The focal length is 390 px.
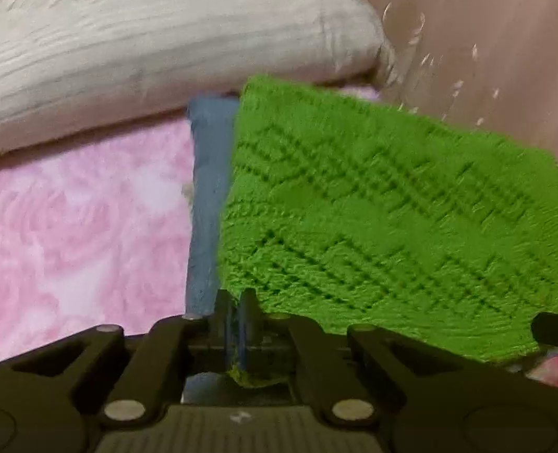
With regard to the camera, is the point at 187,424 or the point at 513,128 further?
the point at 513,128

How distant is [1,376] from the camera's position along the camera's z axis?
59 millimetres

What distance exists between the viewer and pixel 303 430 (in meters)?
0.06

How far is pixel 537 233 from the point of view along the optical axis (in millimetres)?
221

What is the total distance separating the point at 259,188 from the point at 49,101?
0.26m

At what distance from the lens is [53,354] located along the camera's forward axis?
76mm

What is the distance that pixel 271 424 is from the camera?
0.06 meters

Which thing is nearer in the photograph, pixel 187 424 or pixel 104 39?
pixel 187 424

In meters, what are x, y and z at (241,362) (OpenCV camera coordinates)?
(-0.010, 0.037, 0.102)

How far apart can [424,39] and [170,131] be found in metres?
0.91

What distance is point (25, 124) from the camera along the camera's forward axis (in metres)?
0.32

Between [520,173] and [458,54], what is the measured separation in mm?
830

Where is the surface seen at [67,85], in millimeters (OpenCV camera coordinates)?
(-199, -134, 316)

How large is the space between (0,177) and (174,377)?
1.198 ft

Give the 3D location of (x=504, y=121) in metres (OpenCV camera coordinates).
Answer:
(0.569, -0.251, 0.839)

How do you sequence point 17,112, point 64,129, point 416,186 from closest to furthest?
point 416,186
point 17,112
point 64,129

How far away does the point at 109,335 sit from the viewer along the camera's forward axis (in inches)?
3.39

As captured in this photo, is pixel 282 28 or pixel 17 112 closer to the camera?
pixel 17 112

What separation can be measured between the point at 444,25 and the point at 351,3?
24.57 inches

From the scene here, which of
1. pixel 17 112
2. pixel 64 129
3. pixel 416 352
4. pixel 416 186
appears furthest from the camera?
pixel 64 129

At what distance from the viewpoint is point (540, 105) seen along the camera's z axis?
73.2cm

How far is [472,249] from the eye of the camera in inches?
8.15

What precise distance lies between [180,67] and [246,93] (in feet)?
0.56
